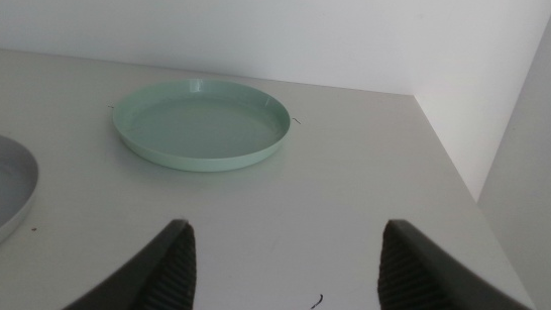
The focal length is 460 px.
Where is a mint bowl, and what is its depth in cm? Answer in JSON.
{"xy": [202, 123], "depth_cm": 50.2}
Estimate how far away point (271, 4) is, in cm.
59.7
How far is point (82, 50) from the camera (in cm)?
64.1
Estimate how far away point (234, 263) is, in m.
0.33
